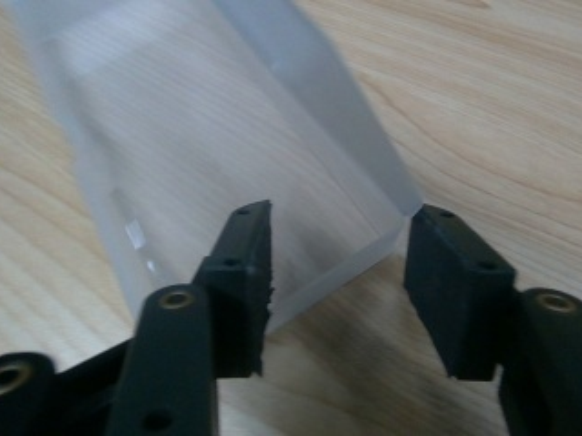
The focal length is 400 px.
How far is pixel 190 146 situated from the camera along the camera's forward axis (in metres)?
0.143

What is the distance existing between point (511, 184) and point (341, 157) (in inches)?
2.16

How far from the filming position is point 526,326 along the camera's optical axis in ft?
0.206

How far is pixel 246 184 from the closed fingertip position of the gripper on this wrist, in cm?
3.9

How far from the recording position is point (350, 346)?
108 mm

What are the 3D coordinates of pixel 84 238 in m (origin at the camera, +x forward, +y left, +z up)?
(0.133, 0.069, -0.007)

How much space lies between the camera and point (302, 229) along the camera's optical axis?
0.408 ft

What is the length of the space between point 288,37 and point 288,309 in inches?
4.38

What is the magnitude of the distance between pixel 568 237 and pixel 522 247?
1.4cm

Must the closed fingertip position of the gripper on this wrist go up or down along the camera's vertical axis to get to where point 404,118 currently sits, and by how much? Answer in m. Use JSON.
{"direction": "up", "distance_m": 0.041}

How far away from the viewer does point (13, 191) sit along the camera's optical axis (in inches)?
5.72

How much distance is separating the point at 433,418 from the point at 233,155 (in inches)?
3.95

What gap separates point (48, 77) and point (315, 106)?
0.117 m

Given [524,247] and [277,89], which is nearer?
[524,247]

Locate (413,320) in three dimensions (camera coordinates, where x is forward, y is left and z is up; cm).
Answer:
(10.8, -3.4, -2.8)

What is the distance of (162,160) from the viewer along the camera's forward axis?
0.142 meters

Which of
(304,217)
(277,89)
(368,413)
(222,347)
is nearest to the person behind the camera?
(222,347)

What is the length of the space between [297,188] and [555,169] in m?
0.083

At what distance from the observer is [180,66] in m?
0.162

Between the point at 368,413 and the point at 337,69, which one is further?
the point at 337,69

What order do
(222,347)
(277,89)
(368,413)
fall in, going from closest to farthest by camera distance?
(222,347) → (368,413) → (277,89)

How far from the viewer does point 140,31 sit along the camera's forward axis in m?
0.175

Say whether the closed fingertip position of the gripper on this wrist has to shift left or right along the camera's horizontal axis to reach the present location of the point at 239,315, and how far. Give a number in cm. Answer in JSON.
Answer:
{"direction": "left", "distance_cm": 2.1}

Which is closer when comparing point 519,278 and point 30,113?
point 519,278

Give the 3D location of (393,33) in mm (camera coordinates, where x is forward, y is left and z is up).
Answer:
(157, -41, 74)

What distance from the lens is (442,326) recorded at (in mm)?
79

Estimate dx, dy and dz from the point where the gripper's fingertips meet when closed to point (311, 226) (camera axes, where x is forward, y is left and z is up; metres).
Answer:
(0.012, 0.005, 0.004)
